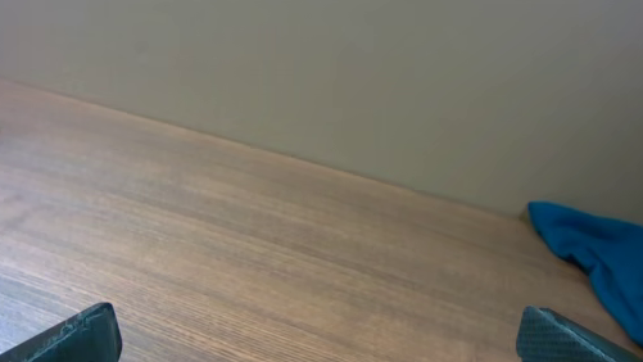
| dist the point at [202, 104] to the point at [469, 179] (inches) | 16.7 |
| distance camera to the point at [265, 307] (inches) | 14.2 |
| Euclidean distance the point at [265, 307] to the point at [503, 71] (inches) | 16.1 |
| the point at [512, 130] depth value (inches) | 21.7 |
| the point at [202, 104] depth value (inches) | 26.0 |
